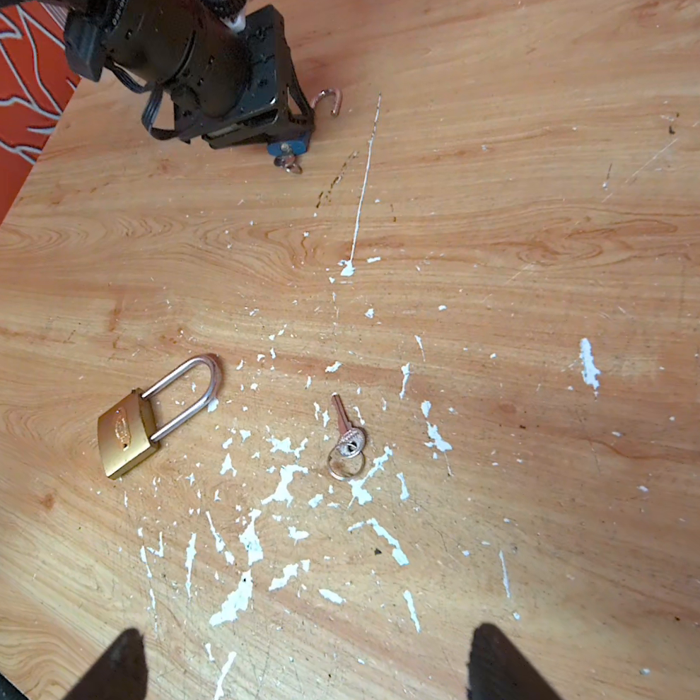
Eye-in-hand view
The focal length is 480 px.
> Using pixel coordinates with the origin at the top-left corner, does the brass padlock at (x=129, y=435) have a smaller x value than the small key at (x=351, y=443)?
Yes.
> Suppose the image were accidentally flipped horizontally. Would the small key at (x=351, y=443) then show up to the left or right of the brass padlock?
Left.
